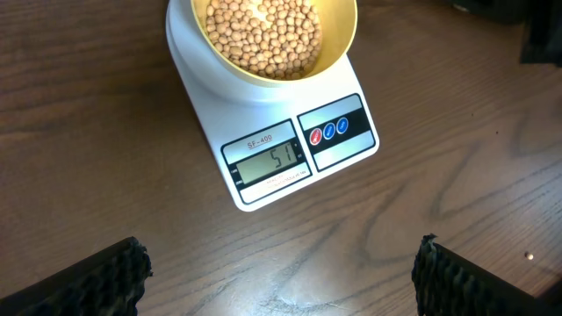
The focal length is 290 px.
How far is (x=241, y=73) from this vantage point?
190mm

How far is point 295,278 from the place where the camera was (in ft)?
0.86

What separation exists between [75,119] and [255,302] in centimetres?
21.8

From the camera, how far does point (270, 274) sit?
0.845 ft

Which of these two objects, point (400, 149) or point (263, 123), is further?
point (400, 149)

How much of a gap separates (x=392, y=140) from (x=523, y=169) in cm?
18.0

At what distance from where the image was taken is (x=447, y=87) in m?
0.33

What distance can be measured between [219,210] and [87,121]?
13.3 centimetres

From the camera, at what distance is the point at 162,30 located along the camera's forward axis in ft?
0.85

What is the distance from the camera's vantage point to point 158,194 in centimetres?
24.3

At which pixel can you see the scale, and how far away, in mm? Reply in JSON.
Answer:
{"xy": [211, 96], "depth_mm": 238}

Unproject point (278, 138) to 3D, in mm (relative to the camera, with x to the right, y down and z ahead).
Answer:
(-4, -18, 251)

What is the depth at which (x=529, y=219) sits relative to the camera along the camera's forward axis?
1.093ft

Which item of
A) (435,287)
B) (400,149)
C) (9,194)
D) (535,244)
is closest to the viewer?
(435,287)

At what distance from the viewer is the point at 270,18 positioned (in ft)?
0.76

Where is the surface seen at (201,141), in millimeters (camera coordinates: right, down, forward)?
(-74, -15, 256)

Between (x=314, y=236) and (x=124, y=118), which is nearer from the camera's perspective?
(x=124, y=118)

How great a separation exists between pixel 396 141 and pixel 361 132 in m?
0.05
